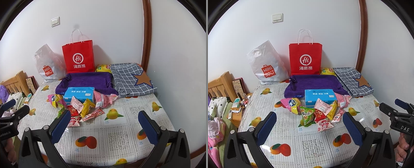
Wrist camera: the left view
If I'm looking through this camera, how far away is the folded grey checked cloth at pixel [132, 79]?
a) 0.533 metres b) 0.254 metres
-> a
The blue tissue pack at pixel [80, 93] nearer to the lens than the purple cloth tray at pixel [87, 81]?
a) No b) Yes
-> b
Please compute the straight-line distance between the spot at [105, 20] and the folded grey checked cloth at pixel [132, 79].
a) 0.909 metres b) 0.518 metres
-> b
